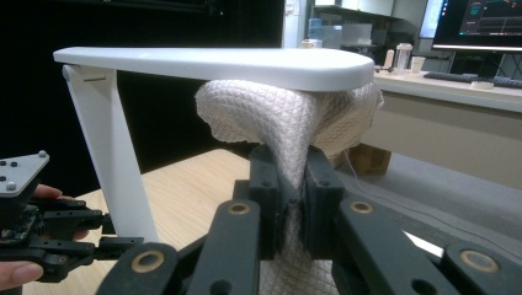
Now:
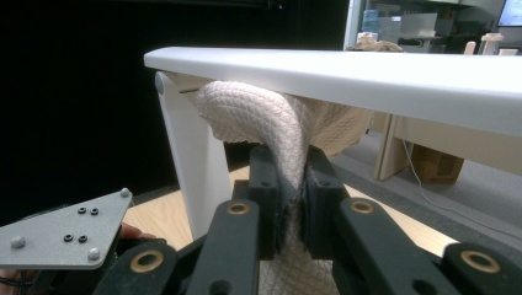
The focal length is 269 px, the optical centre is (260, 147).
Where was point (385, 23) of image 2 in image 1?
[329, 32]
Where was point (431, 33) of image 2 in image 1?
[368, 42]
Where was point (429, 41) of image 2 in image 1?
[366, 48]
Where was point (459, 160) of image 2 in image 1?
[388, 153]
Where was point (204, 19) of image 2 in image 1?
[144, 21]
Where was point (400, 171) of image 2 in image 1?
[341, 165]
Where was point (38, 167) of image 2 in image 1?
out of view
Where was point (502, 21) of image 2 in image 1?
[422, 33]
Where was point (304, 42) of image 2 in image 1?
[246, 46]
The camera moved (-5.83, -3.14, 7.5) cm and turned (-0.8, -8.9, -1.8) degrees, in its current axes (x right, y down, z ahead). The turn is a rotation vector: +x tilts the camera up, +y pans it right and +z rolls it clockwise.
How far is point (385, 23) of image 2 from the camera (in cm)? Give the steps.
In image 1: (329, 32)
Lens distortion: small
Without the rotation = (329, 32) rotated by (0.8, 8.9, 1.8) degrees = (380, 24)
Shift in x = 380 - 385 = -5 px, too small to triangulate
Depth by eye ≈ 424.6 cm
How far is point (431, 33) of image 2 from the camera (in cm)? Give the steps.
In image 1: (368, 42)
Lens distortion: small
Without the rotation = (368, 42) rotated by (0.8, 8.9, 1.8) degrees = (425, 33)
Shift in x = 425 - 431 = -6 px, too small to triangulate
Depth by eye ≈ 432.6 cm
